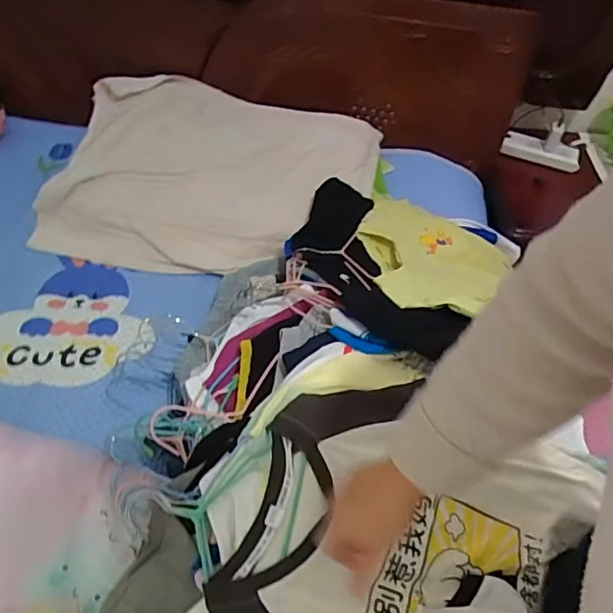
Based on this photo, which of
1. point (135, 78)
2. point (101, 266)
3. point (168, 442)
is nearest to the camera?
point (168, 442)

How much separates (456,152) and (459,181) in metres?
0.17

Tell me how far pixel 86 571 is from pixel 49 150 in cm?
81.1

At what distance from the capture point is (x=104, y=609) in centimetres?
52.7

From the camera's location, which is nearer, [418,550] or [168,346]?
[418,550]

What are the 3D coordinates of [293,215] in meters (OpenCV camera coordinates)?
(-0.024, -0.164, 0.944)

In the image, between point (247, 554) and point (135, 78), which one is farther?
point (135, 78)

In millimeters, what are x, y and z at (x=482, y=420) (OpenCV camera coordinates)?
(136, 88, 402)

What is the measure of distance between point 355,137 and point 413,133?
0.703 feet

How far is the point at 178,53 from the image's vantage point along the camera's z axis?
3.513ft

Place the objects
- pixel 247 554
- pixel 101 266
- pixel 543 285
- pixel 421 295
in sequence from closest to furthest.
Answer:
pixel 543 285 < pixel 247 554 < pixel 421 295 < pixel 101 266

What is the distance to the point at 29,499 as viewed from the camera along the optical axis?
1.963ft

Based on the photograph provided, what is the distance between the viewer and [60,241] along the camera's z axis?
2.986 ft

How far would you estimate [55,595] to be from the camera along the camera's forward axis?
54.7 centimetres

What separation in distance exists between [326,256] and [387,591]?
467 millimetres

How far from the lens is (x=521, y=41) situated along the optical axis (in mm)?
1067

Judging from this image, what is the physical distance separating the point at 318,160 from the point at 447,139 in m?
0.40

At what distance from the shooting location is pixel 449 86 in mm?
1083

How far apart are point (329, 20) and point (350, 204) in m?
0.32

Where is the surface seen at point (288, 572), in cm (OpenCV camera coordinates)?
(-1.8, 26.2, 51.3)

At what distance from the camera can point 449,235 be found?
952 mm

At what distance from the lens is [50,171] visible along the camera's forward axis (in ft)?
3.38
